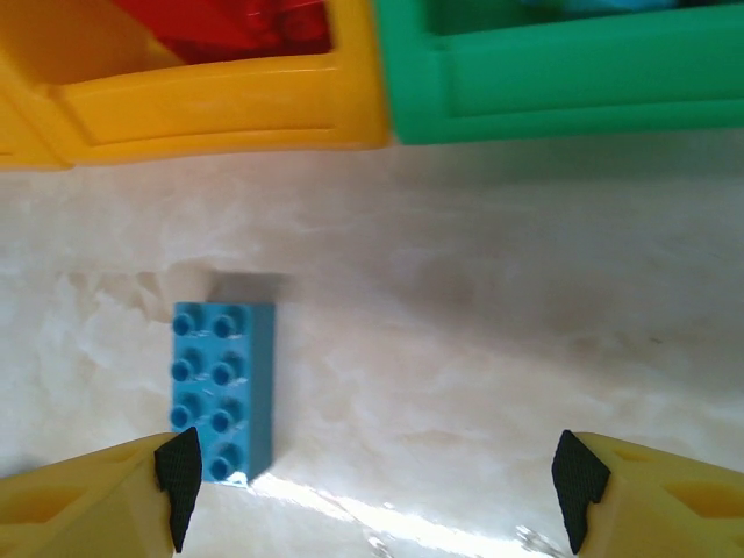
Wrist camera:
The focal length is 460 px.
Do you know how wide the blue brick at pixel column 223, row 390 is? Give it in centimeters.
3.5 cm or so.
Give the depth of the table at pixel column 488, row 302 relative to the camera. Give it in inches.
It's 6.2 in away.
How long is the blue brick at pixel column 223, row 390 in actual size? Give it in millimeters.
Roughly 61 mm at its longest.
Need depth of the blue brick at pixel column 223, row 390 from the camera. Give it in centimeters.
The camera is 15.9 cm from the blue brick at pixel column 223, row 390.
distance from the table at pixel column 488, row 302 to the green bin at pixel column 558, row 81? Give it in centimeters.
7.1 cm
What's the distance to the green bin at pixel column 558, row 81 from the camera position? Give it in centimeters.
It's about 11.4 cm away.
